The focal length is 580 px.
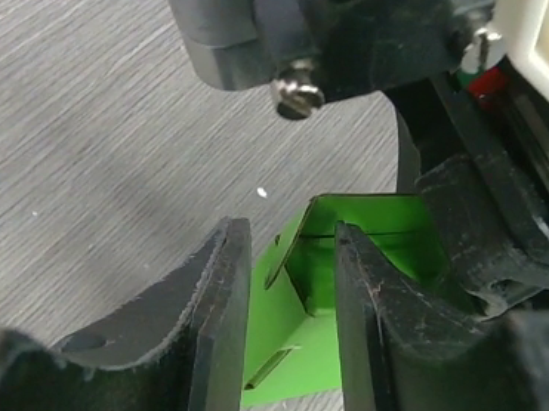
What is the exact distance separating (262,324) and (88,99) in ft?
0.49

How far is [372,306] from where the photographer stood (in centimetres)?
8.9

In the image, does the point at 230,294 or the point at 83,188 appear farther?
the point at 83,188

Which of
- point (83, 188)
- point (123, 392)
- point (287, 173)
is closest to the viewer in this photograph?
point (123, 392)

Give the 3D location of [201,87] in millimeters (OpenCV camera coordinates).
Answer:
(-35, -57, 280)

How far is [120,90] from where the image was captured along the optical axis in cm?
26.7

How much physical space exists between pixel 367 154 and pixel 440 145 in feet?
0.50

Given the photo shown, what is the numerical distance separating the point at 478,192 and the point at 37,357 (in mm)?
74

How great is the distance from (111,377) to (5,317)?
20.0 cm

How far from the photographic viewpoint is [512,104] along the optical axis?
0.09 metres

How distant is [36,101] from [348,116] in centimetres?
14.8

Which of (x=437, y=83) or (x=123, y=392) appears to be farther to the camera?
(x=437, y=83)

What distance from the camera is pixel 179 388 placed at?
0.06 meters

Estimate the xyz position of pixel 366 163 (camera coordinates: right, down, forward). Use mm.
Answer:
(46, -21, 290)

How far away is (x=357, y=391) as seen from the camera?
9.5 centimetres

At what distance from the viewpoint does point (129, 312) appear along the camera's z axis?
0.294ft

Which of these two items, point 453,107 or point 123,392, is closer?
point 123,392

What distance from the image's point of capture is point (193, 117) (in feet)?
0.90

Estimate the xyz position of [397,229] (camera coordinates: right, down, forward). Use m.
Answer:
(0.035, 0.007, 0.162)

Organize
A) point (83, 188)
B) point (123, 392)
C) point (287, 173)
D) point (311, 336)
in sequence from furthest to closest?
point (287, 173)
point (83, 188)
point (311, 336)
point (123, 392)

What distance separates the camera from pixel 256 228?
26.2 centimetres

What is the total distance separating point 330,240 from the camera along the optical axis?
0.16m
